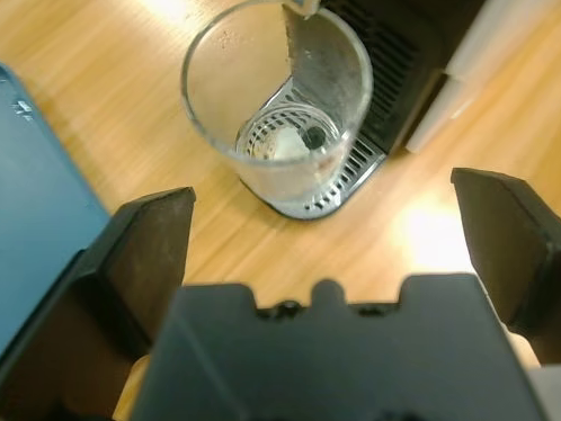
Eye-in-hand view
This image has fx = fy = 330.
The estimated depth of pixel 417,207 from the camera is 22.1 centimeters.
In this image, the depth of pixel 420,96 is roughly 14.5 centimeters.
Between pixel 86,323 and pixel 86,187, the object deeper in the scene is pixel 86,187.
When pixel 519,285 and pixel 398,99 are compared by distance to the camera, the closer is pixel 519,285.
